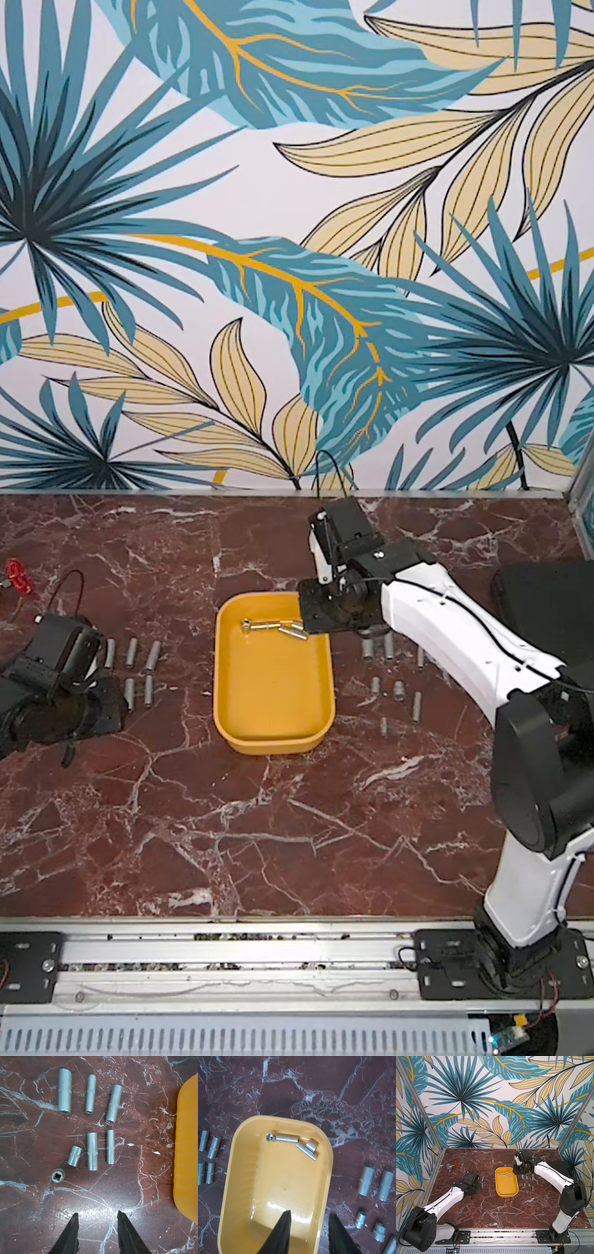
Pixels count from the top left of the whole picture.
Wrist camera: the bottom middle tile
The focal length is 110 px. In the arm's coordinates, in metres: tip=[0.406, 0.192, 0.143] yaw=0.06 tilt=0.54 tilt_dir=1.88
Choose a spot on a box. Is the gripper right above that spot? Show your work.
Box: at (284, 1188)
Where the gripper would land: (318, 1185)
Offset right in the image ≈ -0.071 m
Offset up in the image ≈ -0.010 m
Image right, in the arm's axes = (cos(yaw), sin(yaw)) = (cos(0.06), sin(0.06)) = (0.998, 0.060)
Image up, in the arm's axes = (-sin(yaw), cos(yaw)) = (-0.060, 0.998)
Move = offset right × image right + offset up × image up = -0.071 × (0.998, 0.060) + (-0.010) × (-0.060, 0.998) = (-0.070, -0.014) m
New position = tip + move = (0.406, 0.192) + (-0.070, -0.014) = (0.336, 0.178) m
Length of the move = √((-0.070)² + (-0.014)²) = 0.071 m
Lined up (within 0.02 m)? 0.071 ≥ 0.02, so no
